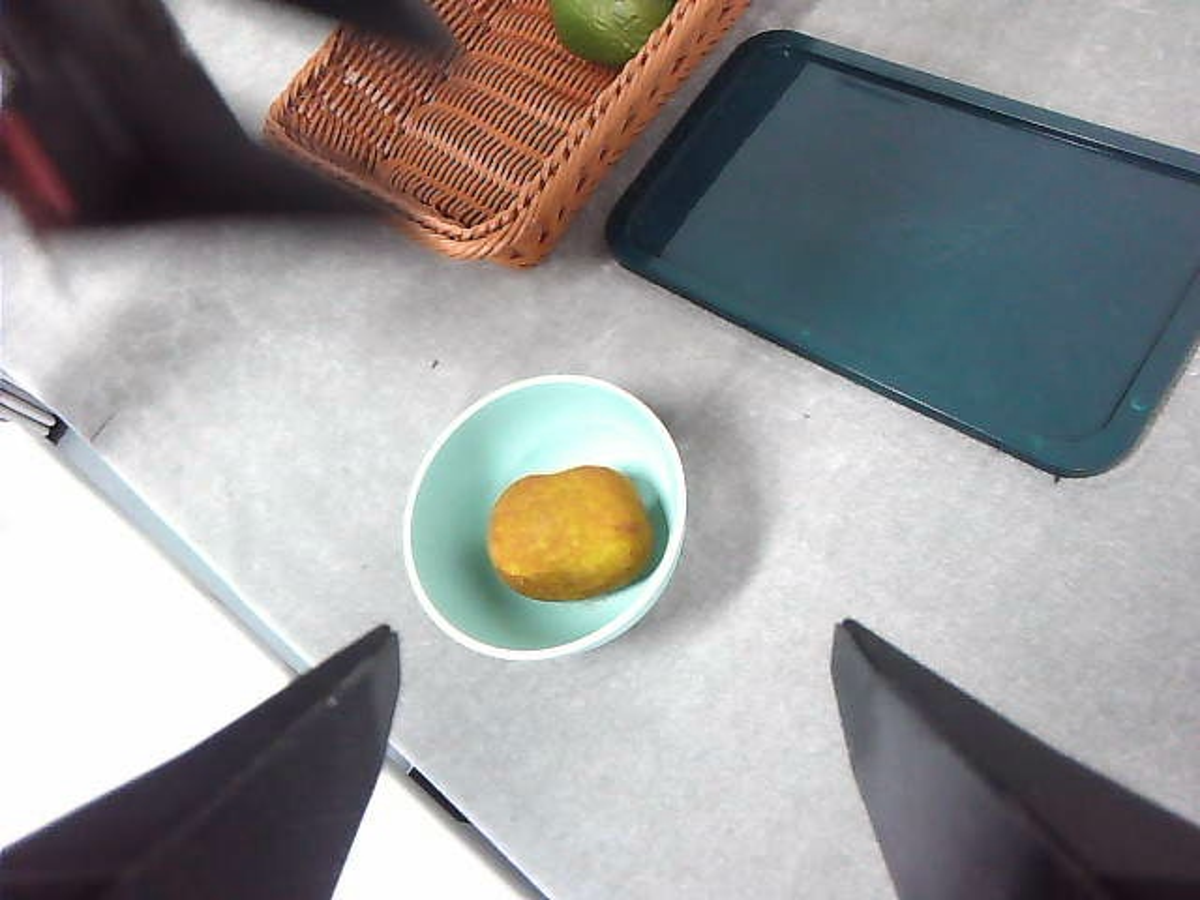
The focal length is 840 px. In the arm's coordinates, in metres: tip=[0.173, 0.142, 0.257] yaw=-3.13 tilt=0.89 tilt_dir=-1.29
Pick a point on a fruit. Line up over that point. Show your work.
Fruit: at (570, 533)
Where the gripper would land: (801, 796)
Error right in the image ≈ -0.078 m
Error up in the image ≈ 0.096 m
Image right, in the arm's axes = (cos(yaw), sin(yaw)) = (cos(-3.13), sin(-3.13)) = (-1.000, -0.012)
Image up, in the arm's axes = (-sin(yaw), cos(yaw)) = (0.012, -1.000)
Move = error right · image right + error up · image up = -0.078 · (-1.000, -0.012) + 0.096 · (0.012, -1.000) = (0.079, -0.095) m
Goal = tip + move = (0.173, 0.142) + (0.079, -0.095) = (0.252, 0.047) m
Distance to move = √(0.079² + (-0.095)²) = 0.124 m
Lined up to begin with (within 0.02 m)? 0.124 ≥ 0.02, so no
